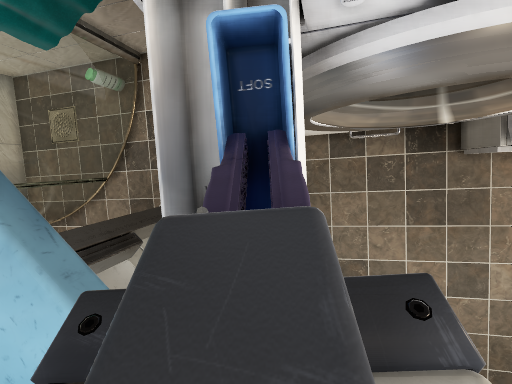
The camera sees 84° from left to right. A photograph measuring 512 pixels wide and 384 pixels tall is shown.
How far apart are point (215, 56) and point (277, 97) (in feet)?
0.186

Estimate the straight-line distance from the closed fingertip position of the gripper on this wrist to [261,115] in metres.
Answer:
0.031

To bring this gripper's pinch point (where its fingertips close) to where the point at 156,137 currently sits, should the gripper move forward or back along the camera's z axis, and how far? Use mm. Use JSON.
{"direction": "forward", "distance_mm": 55}

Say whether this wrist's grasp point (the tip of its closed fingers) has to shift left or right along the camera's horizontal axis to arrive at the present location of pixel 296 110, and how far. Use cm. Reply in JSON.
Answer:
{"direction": "right", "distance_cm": 2.6}

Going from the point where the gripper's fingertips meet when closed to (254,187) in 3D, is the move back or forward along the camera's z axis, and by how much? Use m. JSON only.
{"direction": "forward", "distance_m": 0.029}

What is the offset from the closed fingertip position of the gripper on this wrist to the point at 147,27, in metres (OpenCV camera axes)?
(-0.083, -0.096, 0.047)

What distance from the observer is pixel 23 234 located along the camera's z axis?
0.267 m

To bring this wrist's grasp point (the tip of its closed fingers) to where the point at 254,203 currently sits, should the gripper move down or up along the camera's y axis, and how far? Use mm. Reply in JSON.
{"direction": "down", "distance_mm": 36}

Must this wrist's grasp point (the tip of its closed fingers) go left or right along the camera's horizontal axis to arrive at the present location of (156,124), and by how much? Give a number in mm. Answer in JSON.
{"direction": "left", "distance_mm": 79}

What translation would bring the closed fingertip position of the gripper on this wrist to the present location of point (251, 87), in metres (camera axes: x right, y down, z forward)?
(-0.004, -0.040, 0.017)

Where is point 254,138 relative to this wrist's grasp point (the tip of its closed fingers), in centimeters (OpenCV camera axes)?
(-0.2, -0.8, 2.3)

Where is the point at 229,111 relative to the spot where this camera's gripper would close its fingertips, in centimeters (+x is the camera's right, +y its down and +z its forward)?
(-1.8, -2.3, 1.0)

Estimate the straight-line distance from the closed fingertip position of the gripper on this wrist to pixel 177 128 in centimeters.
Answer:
11.2

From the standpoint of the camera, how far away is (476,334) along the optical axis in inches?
45.67

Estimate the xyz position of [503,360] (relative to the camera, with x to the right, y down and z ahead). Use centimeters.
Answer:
(100.0, 68.1, 114.4)

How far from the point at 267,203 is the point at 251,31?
105mm

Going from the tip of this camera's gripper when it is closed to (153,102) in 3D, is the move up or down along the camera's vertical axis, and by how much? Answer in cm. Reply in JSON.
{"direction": "up", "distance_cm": 4.1}

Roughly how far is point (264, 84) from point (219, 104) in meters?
0.054

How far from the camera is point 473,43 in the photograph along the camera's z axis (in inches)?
8.44

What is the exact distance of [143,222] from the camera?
31.89 inches
